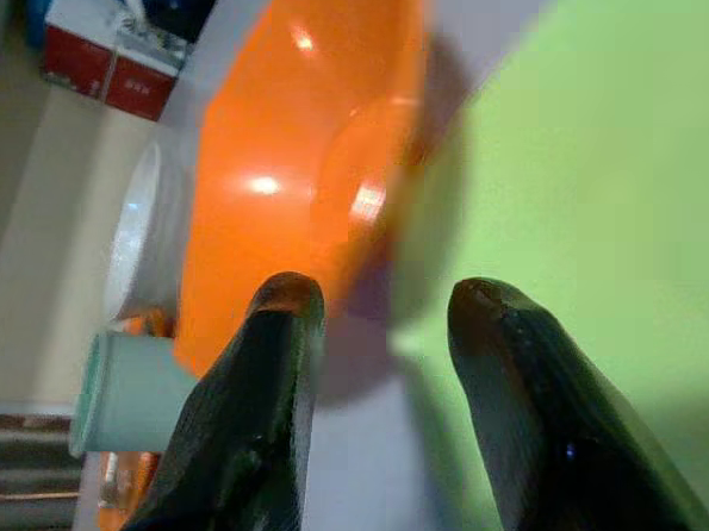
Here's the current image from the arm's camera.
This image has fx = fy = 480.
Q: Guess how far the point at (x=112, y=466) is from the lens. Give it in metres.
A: about 0.414 m
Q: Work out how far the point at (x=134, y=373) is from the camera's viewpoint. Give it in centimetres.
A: about 30.8 cm
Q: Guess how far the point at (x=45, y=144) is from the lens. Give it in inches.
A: about 32.6 in
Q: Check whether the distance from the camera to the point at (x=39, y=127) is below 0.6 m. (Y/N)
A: N
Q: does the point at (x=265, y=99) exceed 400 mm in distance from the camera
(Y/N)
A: N
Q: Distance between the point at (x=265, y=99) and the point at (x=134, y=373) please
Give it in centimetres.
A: about 18.9 cm
